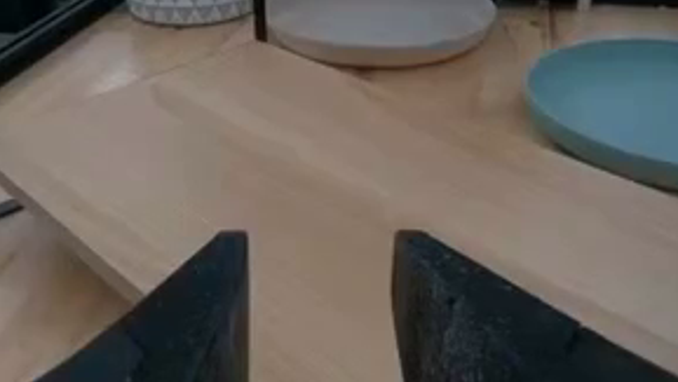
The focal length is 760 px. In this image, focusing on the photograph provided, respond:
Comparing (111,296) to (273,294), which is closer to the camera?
(273,294)

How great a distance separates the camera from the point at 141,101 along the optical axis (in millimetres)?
397

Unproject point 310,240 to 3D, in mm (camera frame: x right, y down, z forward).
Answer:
(-12, 19, 303)

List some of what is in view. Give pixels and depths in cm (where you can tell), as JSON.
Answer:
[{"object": "shelf board", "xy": [449, 228]}, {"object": "grey plate", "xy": [381, 17], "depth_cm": 64.4}]

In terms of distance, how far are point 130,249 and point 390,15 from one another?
41.3 cm

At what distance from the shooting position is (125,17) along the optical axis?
0.667m

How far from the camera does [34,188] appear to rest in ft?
1.084

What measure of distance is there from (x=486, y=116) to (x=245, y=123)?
184mm

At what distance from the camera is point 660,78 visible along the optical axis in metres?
0.541

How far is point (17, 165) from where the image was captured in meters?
0.348

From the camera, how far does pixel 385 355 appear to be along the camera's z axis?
25.4 centimetres

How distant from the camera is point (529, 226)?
31.9 centimetres

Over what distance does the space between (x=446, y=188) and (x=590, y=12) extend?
40.5 centimetres

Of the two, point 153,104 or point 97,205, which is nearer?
point 97,205

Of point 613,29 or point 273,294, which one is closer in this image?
point 273,294

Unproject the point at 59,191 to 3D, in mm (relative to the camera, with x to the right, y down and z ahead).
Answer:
(-124, 0, 328)

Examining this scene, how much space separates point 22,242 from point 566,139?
11.94 inches

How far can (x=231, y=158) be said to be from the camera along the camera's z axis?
35.4 centimetres
